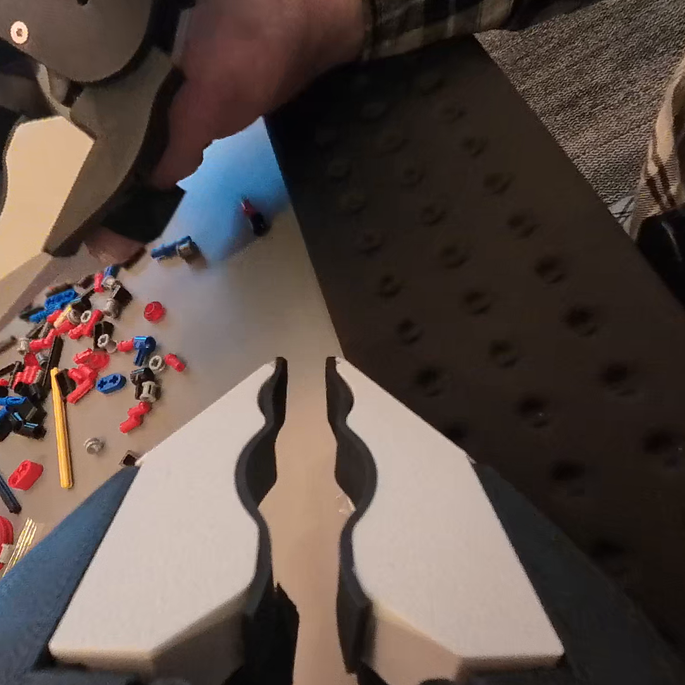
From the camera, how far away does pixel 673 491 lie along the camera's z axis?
0.129 meters

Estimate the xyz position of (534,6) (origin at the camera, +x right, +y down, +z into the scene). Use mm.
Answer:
(81, -140, 252)

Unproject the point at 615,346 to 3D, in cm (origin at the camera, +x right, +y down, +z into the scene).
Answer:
(7.7, 0.3, 15.2)

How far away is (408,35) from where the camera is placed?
0.243m

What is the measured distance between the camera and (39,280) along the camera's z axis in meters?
0.180

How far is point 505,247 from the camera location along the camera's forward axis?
0.181 m

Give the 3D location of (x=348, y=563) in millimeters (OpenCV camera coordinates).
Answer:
(1, 33, 71)

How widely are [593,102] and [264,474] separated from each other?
1.276 metres

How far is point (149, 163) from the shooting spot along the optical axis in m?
0.172

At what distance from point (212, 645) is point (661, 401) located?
0.430 ft

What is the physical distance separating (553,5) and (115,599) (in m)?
0.292

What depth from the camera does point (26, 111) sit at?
0.181 meters

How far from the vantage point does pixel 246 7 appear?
0.642 feet

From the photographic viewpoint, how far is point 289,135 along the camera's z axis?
0.253m

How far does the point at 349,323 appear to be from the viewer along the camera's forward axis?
19.4cm
